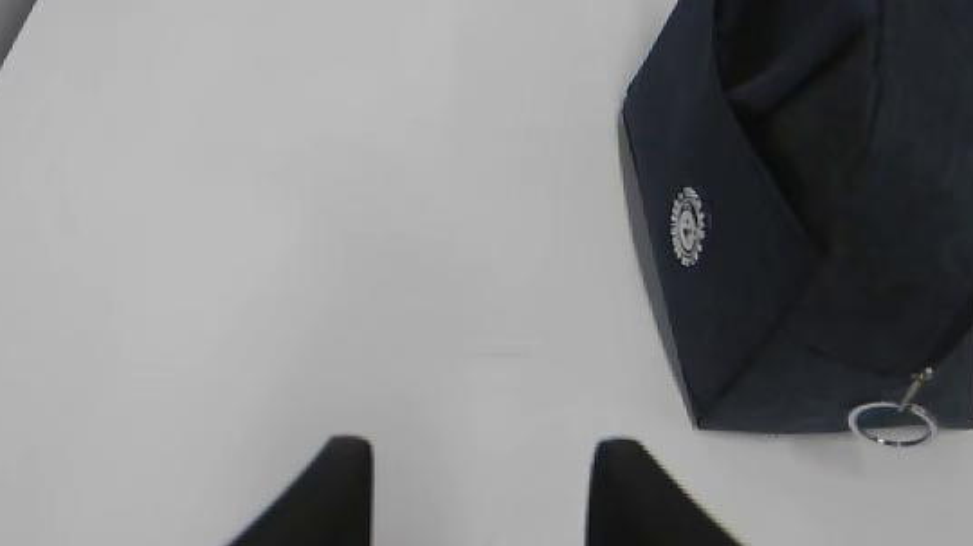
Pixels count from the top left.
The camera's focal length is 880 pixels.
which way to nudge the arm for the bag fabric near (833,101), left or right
Right
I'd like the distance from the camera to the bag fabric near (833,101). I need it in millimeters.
Approximately 286 millimeters
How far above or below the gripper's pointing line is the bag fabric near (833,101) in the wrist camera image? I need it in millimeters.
15 millimeters up
